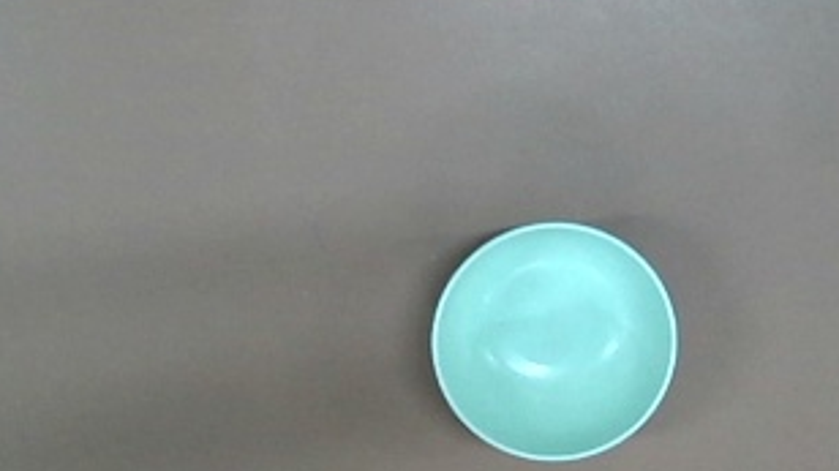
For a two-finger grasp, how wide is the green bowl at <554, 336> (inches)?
5.4 in.
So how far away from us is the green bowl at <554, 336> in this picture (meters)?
0.622 m.
